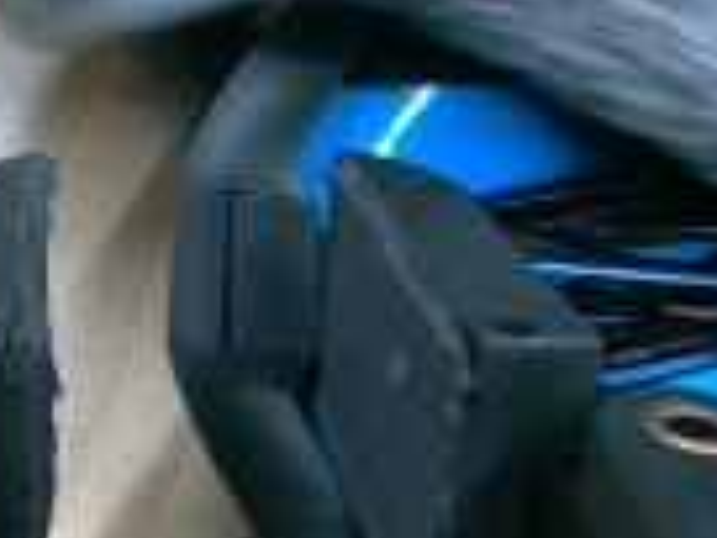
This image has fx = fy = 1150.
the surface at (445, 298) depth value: 82 mm
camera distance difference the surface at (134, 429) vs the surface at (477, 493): 51 mm
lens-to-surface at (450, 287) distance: 83 mm
